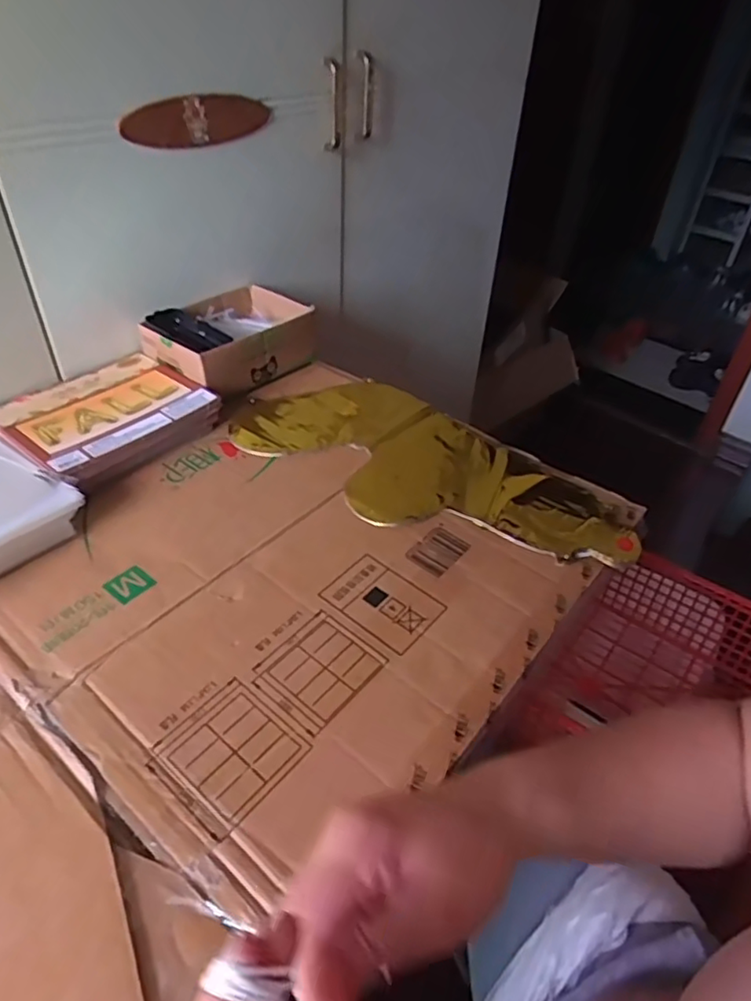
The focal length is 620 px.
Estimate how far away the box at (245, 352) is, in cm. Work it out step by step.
Edges: (147, 356), (311, 305)
Physical size: about 21.6 cm
Apparent size = sqrt((311 - 147)^2 + (356 - 305)^2) = 172 px
Depth = focal length * physical size / apparent size = 620 * 21.6 / 172 = 77.9 cm
